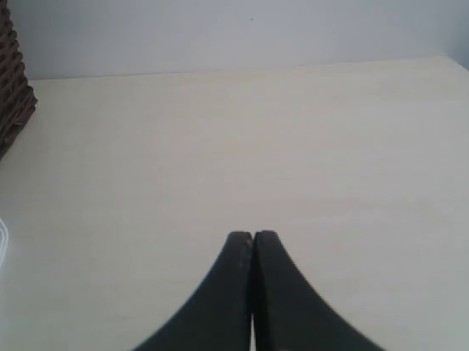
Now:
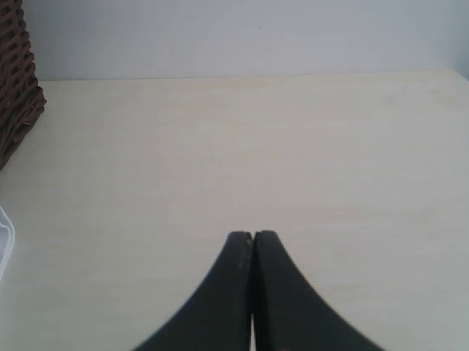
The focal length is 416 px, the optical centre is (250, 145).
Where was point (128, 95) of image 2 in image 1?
[120, 92]
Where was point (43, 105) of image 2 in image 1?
[34, 104]
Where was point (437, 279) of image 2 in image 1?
[434, 268]
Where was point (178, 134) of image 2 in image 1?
[171, 129]
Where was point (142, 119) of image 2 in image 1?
[135, 116]
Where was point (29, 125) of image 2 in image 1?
[20, 125]
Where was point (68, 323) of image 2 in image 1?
[63, 324]
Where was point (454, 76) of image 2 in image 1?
[448, 63]
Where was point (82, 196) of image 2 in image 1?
[76, 196]
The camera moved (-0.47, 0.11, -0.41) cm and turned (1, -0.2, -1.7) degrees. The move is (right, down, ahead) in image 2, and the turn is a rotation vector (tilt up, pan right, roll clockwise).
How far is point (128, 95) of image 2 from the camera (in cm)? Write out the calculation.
Same point in image 1: (120, 92)
Lens distortion: small
Corrected for the turn = (120, 92) rotated by (-1, 0.2, 1.7) degrees = (123, 96)
Disparity in x = 123 - 128 = -5 px, too small to triangulate
Depth by eye ≈ 62.5 cm
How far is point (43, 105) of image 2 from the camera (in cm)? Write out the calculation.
Same point in image 1: (34, 104)
Lens distortion: small
Corrected for the turn = (34, 104) rotated by (-1, 0.2, 1.7) degrees = (37, 105)
Disparity in x = 37 - 43 = -6 px, too small to triangulate
Depth by eye ≈ 56.6 cm
